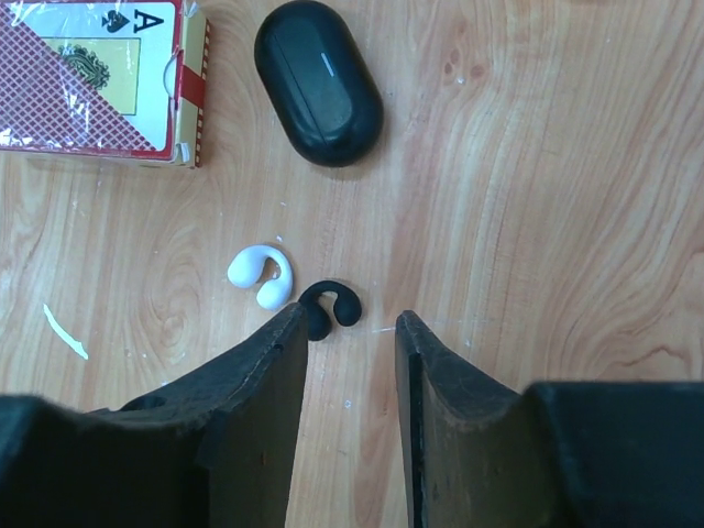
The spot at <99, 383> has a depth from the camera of 22.4 cm.
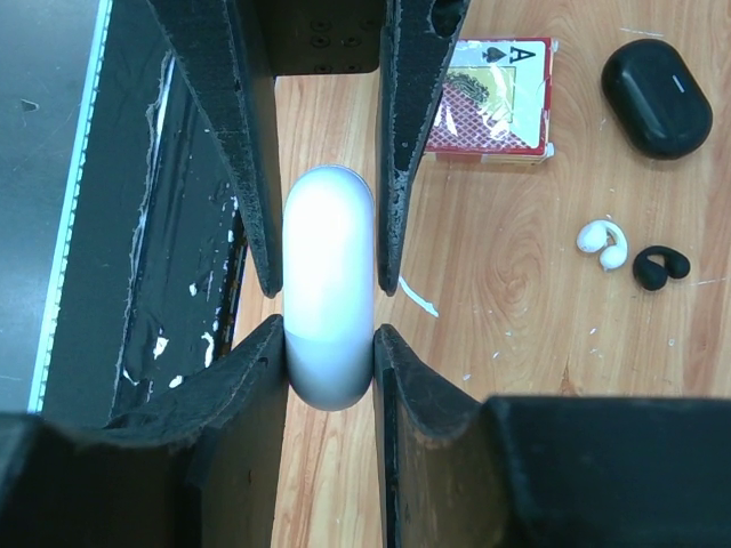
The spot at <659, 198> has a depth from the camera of 27.3 cm.
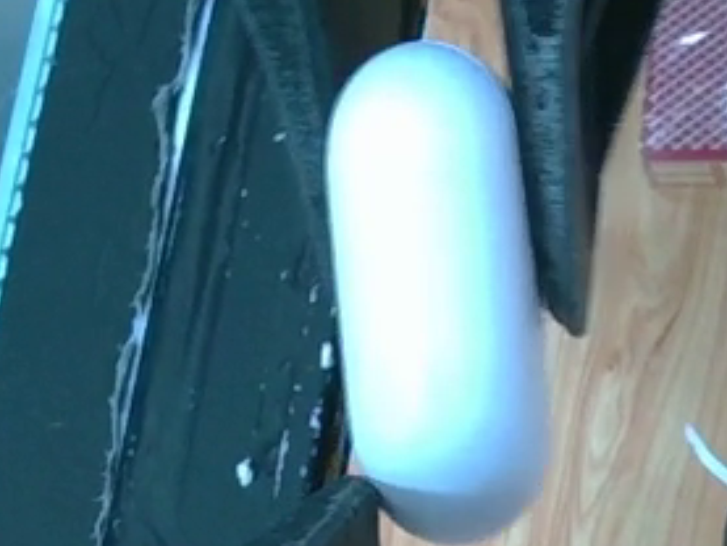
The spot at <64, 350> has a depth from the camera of 37.9 cm.
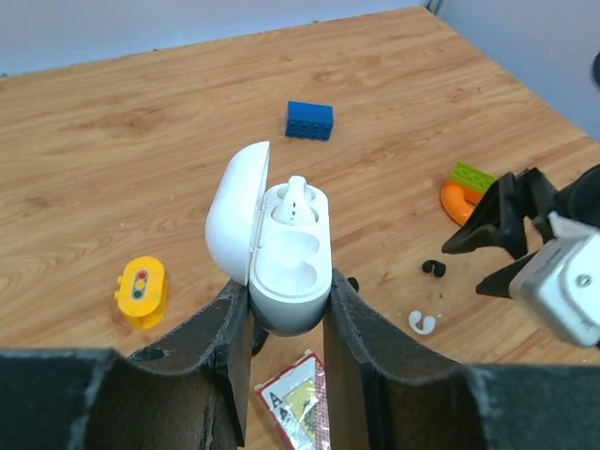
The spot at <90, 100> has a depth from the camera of 55.6 cm.
